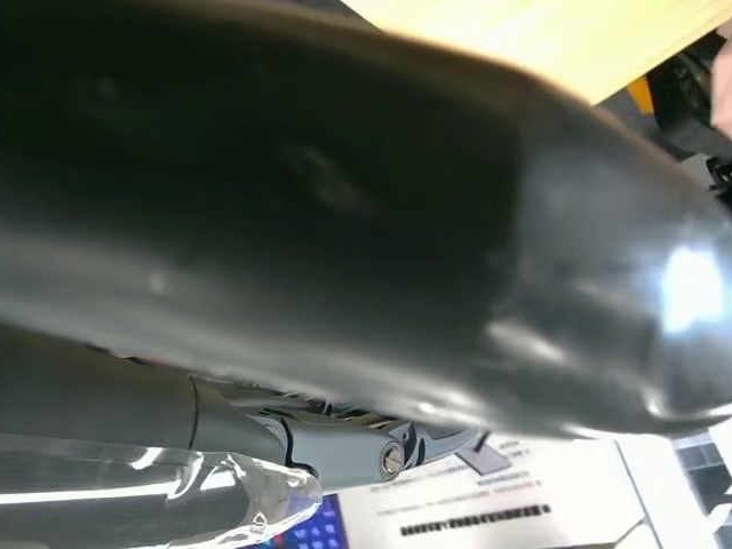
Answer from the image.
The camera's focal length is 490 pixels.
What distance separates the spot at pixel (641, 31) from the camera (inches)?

19.7 in

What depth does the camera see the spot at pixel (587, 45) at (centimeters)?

49.9 cm

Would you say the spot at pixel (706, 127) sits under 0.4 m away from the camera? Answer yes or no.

No

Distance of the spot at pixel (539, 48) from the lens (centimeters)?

48.5 cm

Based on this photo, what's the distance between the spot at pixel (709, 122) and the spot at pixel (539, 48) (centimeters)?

59.7 cm

